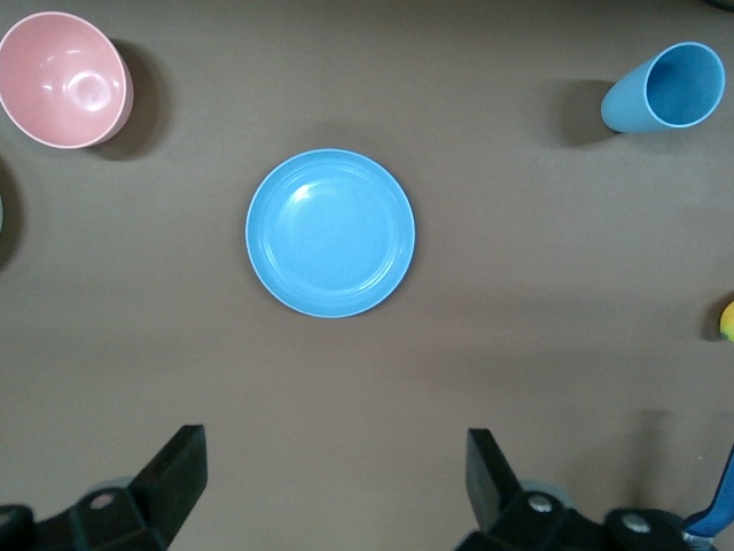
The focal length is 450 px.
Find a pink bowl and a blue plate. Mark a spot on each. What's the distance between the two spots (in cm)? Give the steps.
Pink bowl: pixel (64, 77), depth ~ 50.3 cm
Blue plate: pixel (329, 229), depth ~ 53.8 cm
Difference across the image ~ 34.6 cm
Depth difference = 53.8 - 50.3 = 3.5 cm
Distance = sqrt(difference across the image**2 + depth difference**2) = sqrt(34.6**2 + 3.5**2) = 34.8 cm
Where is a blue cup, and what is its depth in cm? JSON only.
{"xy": [673, 91], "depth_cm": 47.9}
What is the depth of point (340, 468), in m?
0.594
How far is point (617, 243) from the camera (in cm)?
55.0
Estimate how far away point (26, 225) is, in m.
0.541
